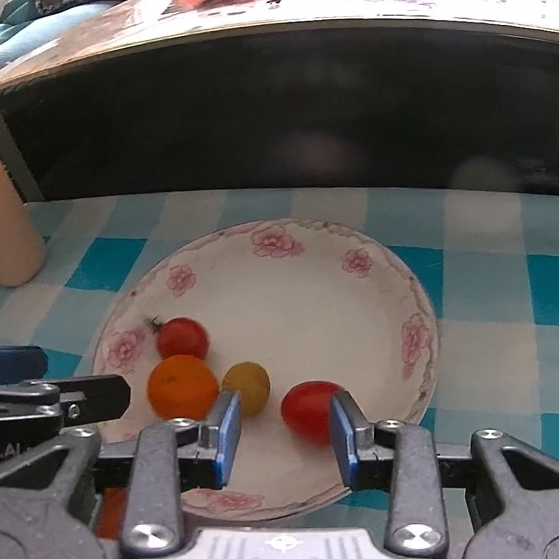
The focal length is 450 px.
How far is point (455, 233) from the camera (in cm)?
29.0
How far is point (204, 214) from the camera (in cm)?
35.1
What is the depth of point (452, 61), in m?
0.231
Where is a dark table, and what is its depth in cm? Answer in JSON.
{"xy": [402, 13], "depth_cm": 21.5}
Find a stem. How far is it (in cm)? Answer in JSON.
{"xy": [156, 324], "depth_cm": 26.6}
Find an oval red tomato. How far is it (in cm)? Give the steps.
Position in the image: (309, 410)
Edges: (301, 437), (316, 380)
Apparent size = sqrt((316 - 301)**2 + (437 - 380)**2) = 59 px
Real size ~ 2.8 cm
Distance from the camera = focal length * real size / apparent size = 450 * 2.8 / 59 = 21.4 cm
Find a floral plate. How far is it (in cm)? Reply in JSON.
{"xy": [414, 337], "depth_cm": 21.9}
